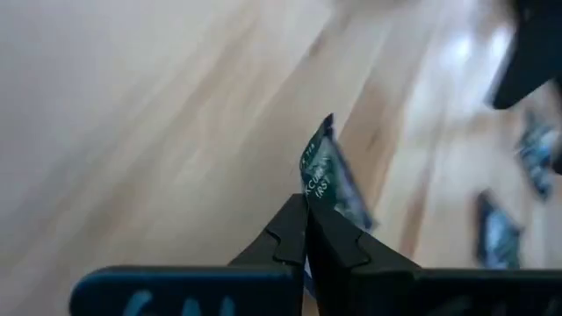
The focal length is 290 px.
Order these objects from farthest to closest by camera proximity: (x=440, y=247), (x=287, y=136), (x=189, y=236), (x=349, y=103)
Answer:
(x=440, y=247), (x=349, y=103), (x=287, y=136), (x=189, y=236)

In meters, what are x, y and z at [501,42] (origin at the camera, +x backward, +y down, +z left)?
(-0.392, -0.165, -0.306)

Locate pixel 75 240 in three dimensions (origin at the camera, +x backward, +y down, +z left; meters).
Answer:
(-0.086, 0.024, 0.064)

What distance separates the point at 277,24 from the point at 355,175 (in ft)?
0.310

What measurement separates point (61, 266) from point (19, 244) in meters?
0.012

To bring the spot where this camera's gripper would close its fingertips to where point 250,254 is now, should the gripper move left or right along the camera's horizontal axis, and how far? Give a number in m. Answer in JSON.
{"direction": "left", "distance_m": 0.017}

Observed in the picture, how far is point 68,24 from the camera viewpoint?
3.81 inches

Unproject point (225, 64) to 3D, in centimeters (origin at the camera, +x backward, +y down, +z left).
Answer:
(-13.0, -4.4, 2.6)

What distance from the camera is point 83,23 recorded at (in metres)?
0.099

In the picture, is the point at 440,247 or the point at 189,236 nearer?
the point at 189,236

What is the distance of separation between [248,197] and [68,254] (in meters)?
0.064

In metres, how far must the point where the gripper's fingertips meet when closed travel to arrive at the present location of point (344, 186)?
0.040

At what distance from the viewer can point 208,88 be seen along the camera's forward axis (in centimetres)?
12.2

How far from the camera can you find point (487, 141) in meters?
0.288

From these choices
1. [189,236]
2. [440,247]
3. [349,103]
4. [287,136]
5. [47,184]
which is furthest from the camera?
[440,247]

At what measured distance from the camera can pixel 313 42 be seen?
167 millimetres

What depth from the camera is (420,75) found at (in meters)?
0.235

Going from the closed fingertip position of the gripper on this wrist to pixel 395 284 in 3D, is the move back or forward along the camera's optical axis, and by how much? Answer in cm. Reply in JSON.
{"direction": "back", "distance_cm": 6.8}

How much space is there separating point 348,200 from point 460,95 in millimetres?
209

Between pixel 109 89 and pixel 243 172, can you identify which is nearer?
pixel 109 89

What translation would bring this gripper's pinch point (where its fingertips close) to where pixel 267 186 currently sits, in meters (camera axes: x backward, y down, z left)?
(-0.020, -0.007, 0.017)

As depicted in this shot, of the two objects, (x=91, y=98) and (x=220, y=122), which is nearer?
(x=91, y=98)

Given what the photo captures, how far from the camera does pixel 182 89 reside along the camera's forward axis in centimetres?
11.5

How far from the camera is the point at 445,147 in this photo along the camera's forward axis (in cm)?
23.5

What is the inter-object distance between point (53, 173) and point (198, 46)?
2.91 inches

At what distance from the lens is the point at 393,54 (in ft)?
0.714

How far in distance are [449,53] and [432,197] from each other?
16.1 centimetres
